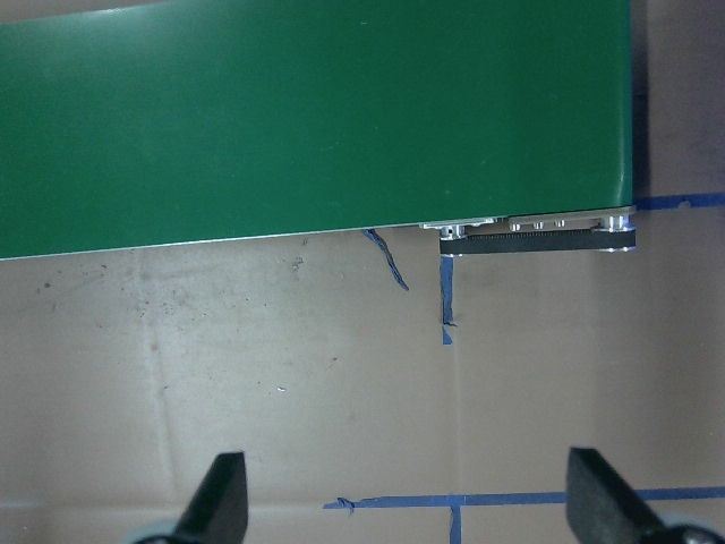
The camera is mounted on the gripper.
Question: Quick check: how far is the point at (145, 232) from the point at (438, 526)?
A. 68 cm
B. 34 cm
C. 17 cm
D. 8 cm
Answer: B. 34 cm

Question: Which of the point at (145, 232) and the point at (69, 500) is at the greater distance from the camera?
A. the point at (145, 232)
B. the point at (69, 500)
Answer: B. the point at (69, 500)

Question: Which sits in front relative to the camera, the point at (161, 431) or the point at (309, 69)?
A. the point at (161, 431)
B. the point at (309, 69)
Answer: B. the point at (309, 69)

